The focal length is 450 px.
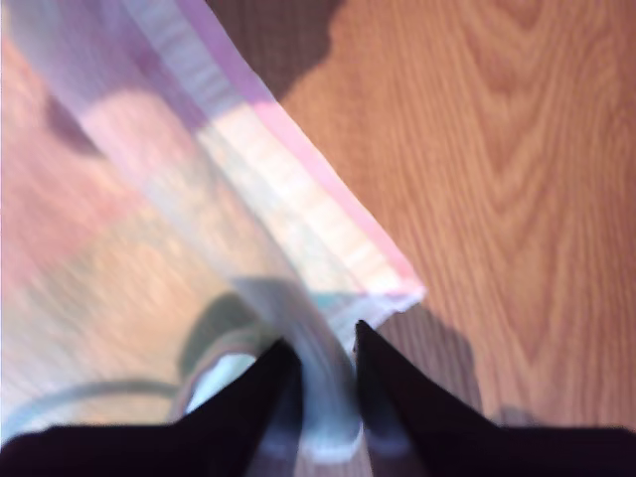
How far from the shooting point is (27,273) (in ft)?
0.426

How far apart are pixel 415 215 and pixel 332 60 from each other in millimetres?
63

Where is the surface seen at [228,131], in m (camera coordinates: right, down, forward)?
(-0.031, -0.035, 0.145)

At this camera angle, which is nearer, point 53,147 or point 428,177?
point 53,147

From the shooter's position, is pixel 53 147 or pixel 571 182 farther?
pixel 571 182

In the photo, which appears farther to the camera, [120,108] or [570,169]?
[570,169]

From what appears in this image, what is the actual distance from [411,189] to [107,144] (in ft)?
0.332

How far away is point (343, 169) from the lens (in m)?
0.159

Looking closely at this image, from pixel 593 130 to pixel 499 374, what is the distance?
0.104m

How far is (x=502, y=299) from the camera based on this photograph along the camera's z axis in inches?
6.70

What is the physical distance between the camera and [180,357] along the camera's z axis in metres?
0.140

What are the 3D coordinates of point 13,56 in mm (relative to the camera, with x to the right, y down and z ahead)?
(-90, -54, 130)

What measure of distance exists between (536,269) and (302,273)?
3.63 inches

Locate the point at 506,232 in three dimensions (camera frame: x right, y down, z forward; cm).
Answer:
(6.9, -0.3, 17.2)

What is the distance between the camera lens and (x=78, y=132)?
0.439 ft

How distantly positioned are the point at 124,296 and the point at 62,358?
0.024 metres

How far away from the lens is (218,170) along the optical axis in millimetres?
144

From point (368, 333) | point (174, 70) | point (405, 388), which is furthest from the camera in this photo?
point (174, 70)

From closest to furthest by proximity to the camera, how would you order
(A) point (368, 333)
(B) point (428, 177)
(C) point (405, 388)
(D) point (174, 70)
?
(C) point (405, 388) < (A) point (368, 333) < (D) point (174, 70) < (B) point (428, 177)

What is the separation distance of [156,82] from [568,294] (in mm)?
167

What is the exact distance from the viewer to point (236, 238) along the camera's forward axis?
14.4cm

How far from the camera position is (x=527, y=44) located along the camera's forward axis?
176 millimetres

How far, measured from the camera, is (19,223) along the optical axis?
13.0 cm
